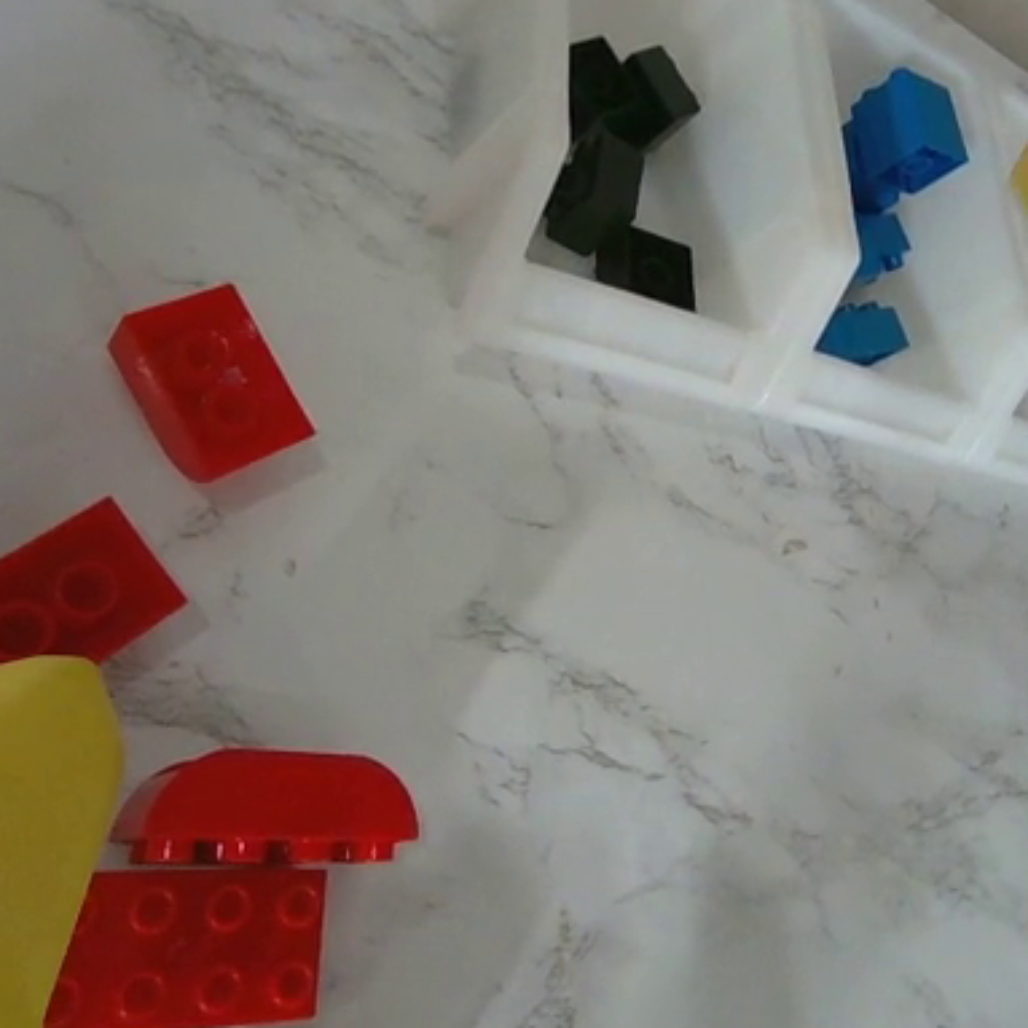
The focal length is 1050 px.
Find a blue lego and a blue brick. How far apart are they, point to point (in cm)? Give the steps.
Blue lego: at (900, 135), depth ≈ 44.3 cm
Blue brick: at (884, 242), depth ≈ 47.1 cm
Offset in the image plane ≈ 4.1 cm
Depth offset = 47.1 - 44.3 = 2.8 cm
Straight-line distance = √(offset in the image plane² + depth offset²) = √(4.1² + 2.8²) = 5.0 cm
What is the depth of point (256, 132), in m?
0.334
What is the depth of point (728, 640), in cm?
37.7
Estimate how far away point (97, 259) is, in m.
0.289
